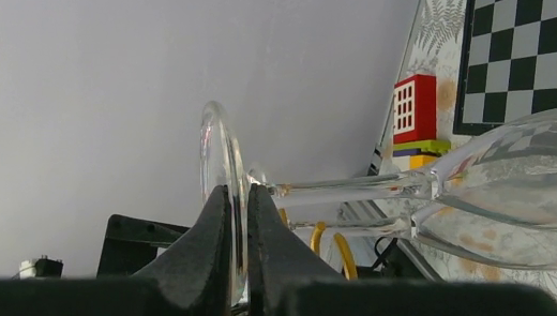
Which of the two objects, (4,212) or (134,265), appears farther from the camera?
(4,212)

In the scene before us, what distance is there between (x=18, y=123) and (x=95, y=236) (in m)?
0.256

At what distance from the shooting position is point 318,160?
914 mm

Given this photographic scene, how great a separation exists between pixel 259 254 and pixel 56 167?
0.817 metres

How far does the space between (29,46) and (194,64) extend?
0.886ft

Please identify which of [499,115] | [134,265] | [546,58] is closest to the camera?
[134,265]

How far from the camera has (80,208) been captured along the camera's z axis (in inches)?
33.24

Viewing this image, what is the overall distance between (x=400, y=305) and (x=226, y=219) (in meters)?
0.078

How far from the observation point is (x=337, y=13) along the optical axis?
31.80 inches

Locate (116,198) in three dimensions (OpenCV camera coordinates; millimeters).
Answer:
(-305, 76, 852)

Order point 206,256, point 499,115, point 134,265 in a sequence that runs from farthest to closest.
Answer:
point 499,115
point 134,265
point 206,256

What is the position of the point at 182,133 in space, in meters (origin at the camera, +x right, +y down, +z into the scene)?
(-0.175, -0.045, 0.832)

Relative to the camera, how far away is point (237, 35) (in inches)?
30.86

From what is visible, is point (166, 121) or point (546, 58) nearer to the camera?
point (546, 58)

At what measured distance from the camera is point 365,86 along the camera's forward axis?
0.874m

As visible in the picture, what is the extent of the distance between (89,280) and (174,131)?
0.813 meters

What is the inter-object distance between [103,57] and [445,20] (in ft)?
1.769

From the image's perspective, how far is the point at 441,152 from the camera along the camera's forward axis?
0.655 m

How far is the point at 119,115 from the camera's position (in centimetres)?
79.3

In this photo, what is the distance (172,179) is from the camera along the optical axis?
862 mm

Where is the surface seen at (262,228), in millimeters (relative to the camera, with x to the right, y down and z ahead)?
(-4, 15, 102)

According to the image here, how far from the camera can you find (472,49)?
1.929 ft
